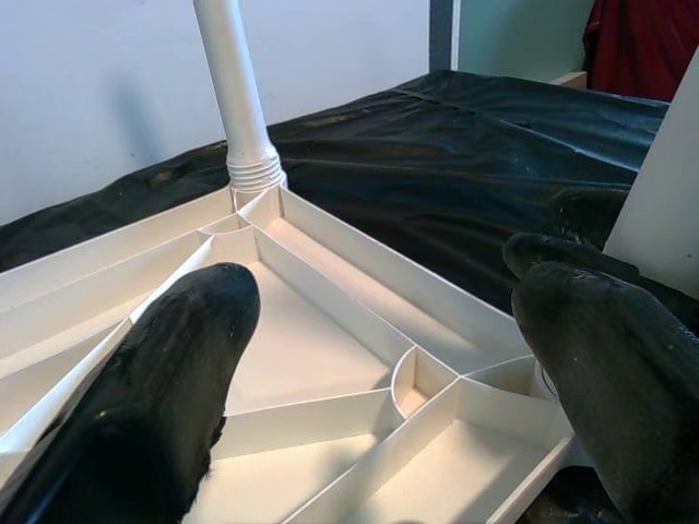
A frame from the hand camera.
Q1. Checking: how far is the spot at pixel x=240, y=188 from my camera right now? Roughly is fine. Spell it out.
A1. forty-four centimetres

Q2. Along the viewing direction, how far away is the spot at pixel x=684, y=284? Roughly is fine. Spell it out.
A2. thirteen centimetres

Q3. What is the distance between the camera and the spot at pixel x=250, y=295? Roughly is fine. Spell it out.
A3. ten centimetres

